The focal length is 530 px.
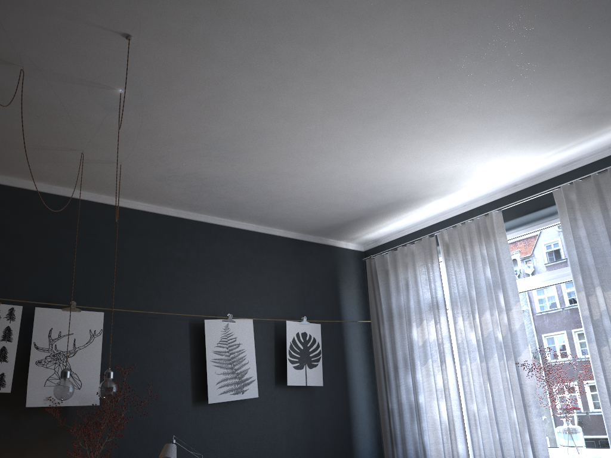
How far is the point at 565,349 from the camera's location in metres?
4.16

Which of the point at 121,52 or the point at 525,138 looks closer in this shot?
the point at 121,52

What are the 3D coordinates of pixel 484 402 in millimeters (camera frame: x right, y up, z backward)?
(1429, -1314, -4216)

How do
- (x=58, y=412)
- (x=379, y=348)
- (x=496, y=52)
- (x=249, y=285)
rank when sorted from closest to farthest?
1. (x=496, y=52)
2. (x=58, y=412)
3. (x=249, y=285)
4. (x=379, y=348)

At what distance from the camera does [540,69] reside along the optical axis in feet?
9.62

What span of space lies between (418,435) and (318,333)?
1257 mm

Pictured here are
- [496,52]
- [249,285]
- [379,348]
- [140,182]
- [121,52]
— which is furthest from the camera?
[379,348]

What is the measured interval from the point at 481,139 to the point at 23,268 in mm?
3301

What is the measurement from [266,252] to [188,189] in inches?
45.2

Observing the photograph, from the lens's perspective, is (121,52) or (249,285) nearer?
(121,52)

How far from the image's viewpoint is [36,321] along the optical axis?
3.54 metres

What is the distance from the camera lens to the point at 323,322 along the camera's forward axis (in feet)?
17.1

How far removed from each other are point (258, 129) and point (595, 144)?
2455 millimetres

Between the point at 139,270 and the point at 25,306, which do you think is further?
the point at 139,270

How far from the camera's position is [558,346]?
421 cm

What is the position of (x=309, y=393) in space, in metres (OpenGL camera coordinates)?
(0.04, -1.44, -4.85)

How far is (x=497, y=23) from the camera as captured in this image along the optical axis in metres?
2.56

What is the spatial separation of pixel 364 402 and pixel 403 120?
302 centimetres

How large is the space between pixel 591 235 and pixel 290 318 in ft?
8.55

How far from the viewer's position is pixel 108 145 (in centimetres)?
343

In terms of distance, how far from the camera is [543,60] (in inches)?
112

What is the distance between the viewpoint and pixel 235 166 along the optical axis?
3818 mm

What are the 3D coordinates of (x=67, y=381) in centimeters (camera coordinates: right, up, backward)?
(-134, -82, -298)
